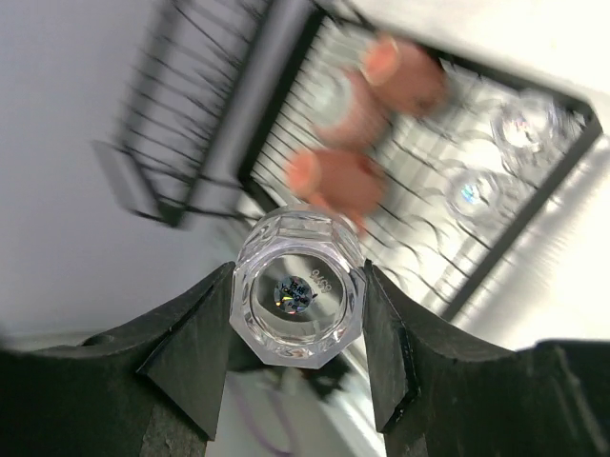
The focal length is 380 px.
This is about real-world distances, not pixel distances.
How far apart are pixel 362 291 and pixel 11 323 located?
2.320ft

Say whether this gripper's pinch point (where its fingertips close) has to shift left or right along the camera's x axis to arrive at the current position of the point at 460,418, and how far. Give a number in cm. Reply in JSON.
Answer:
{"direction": "right", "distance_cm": 2.8}

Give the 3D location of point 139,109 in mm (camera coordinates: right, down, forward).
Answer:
(-252, -172, 542)

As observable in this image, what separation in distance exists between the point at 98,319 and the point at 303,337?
0.700 m

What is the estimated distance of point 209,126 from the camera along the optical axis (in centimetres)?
32.5

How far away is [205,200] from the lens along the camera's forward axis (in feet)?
2.282

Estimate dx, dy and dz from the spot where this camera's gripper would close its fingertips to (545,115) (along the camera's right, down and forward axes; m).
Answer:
(0.183, -0.103, 0.133)

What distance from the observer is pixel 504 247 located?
0.329 metres

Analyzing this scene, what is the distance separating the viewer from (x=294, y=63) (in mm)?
560

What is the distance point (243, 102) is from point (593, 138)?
49.3cm

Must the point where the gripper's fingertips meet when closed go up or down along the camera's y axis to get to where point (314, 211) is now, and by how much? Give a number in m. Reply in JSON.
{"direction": "up", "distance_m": 0.025}

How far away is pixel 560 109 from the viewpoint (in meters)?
0.283

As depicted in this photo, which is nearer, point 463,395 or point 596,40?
point 463,395

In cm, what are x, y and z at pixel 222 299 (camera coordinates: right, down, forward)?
(-3.0, 2.4, 12.4)

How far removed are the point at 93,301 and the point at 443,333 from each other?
0.741 m

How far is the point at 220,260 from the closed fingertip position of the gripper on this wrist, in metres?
0.617

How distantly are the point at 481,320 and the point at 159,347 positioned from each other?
38.2 cm

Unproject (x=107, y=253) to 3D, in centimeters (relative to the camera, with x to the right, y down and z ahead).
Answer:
(-35.3, 4.7, 63.8)

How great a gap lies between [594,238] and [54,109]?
0.628m

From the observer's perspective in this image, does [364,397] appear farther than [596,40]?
Yes

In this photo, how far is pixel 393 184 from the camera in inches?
18.99

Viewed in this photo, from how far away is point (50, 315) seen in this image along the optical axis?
2.104 feet

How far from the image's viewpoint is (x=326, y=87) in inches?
18.33

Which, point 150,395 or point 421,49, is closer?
point 150,395

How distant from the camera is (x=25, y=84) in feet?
1.484

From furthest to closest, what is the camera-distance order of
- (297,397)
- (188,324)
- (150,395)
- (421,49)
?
(297,397)
(421,49)
(188,324)
(150,395)

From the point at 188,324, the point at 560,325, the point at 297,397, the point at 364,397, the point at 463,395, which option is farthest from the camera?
the point at 297,397
